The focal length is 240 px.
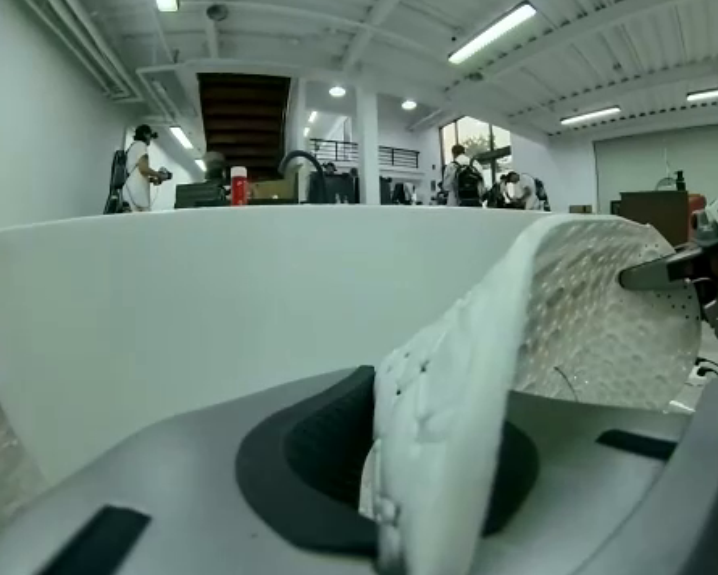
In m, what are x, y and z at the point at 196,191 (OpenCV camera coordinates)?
(-1.842, -1.020, 2.319)

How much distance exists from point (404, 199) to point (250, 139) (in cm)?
267.5

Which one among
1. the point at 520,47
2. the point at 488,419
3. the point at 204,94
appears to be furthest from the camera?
the point at 204,94

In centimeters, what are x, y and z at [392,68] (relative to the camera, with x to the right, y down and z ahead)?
(44.9, -303.1, 257.2)

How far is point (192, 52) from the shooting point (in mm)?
1746

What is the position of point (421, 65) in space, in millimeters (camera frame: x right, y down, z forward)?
(846, -3014, 2453)

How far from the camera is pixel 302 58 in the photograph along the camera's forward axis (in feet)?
7.340

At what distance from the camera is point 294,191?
8.905ft

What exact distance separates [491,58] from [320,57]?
2.279 meters

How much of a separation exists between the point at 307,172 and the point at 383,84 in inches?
67.65

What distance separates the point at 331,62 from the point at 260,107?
1.238 m

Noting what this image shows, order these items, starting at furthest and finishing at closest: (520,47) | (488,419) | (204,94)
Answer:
1. (204,94)
2. (520,47)
3. (488,419)

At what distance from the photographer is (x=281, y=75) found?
232.0 centimetres

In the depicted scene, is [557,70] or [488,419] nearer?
[488,419]

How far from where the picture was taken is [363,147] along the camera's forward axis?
2.820m

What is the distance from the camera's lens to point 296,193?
2.747 meters

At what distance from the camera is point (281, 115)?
9.956 ft

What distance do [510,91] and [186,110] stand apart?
210.77 inches

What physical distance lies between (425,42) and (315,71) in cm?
141.9

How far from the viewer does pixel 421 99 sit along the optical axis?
3023 millimetres

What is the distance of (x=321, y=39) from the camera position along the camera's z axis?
195.8 cm
